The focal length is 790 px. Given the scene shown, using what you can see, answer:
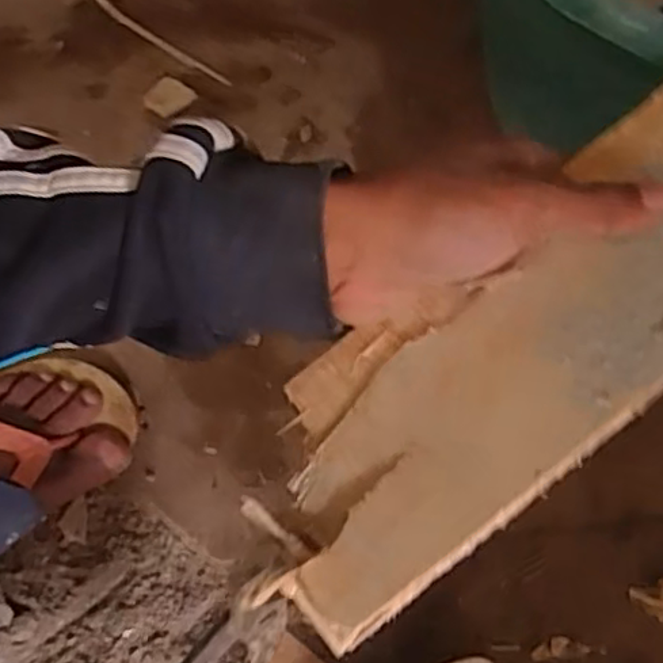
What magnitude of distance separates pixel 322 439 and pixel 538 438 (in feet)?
0.241

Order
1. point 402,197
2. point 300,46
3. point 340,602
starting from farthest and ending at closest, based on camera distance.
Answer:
point 300,46 > point 402,197 > point 340,602

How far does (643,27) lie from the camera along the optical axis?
1.061 ft

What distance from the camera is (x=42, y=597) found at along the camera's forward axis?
49.8cm

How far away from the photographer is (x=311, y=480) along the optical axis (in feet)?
0.870

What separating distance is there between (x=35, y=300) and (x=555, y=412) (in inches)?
7.68

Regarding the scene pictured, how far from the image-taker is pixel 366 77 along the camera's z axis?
0.586 metres

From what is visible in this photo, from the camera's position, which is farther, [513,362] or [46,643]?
[46,643]

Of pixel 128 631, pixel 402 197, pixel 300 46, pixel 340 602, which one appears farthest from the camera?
pixel 300 46

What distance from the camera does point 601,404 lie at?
25.0cm

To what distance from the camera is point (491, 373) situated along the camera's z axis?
0.265 m

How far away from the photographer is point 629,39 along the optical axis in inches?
12.99

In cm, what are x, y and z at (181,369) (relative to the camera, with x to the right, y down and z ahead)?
(-9.8, 2.7, 53.1)

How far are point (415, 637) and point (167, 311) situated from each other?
10.61 inches

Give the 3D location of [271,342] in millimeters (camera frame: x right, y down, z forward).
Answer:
(-38, 9, 525)

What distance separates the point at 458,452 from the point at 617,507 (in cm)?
26.4

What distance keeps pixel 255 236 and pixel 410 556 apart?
11.9cm

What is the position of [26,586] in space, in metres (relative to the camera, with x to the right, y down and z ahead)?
(-0.191, 0.161, 0.500)

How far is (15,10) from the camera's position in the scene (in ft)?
2.081

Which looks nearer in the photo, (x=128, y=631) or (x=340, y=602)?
(x=340, y=602)

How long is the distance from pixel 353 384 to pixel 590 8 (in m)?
0.186

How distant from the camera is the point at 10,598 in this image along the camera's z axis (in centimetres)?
49.8

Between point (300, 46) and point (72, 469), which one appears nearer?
point (72, 469)
